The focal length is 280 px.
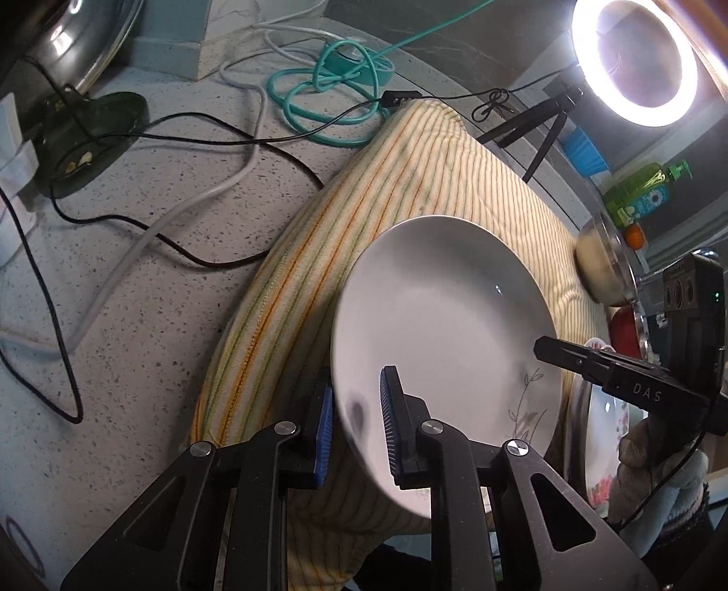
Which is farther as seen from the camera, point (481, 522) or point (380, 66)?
point (380, 66)

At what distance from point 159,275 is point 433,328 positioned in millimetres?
171

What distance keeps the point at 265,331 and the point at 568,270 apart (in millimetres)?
359

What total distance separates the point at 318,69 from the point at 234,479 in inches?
12.90

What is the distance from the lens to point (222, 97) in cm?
20.3

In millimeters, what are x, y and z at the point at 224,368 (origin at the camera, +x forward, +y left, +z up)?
(113, 60, -30)

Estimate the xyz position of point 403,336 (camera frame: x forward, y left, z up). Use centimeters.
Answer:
(15.2, -2.5, -1.9)

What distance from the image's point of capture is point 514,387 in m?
0.17

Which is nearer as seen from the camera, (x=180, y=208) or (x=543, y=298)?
(x=180, y=208)

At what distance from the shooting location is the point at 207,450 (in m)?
0.06

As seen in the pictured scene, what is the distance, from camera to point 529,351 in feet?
0.60

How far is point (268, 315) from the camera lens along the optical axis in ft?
0.42

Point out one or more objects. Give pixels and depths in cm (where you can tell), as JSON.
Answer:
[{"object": "teal cable", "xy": [327, 86]}, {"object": "white plate", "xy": [443, 327], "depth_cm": 16.6}, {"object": "speckled counter", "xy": [137, 327], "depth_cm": 12.4}]

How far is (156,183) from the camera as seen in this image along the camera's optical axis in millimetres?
153

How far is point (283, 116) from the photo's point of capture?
0.22 meters

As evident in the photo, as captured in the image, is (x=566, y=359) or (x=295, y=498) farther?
(x=566, y=359)

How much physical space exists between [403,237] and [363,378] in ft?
0.25

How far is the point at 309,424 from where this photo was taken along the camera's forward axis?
0.08m
